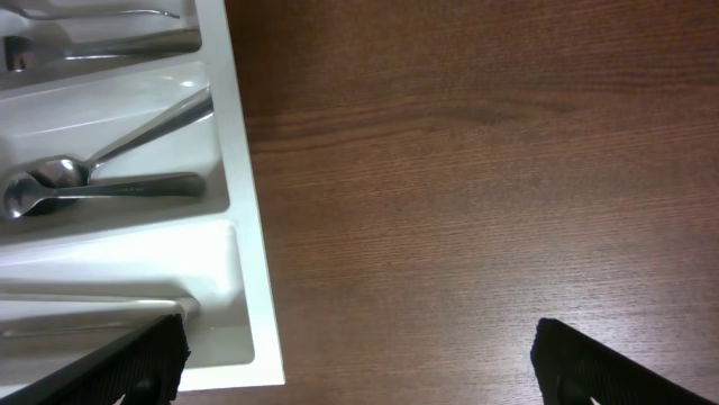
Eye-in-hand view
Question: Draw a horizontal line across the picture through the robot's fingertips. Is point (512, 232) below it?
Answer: no

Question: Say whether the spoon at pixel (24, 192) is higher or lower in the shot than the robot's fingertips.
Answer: higher

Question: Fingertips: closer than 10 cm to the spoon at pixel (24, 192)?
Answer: no

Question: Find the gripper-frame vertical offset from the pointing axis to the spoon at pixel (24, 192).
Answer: down 4.6 cm

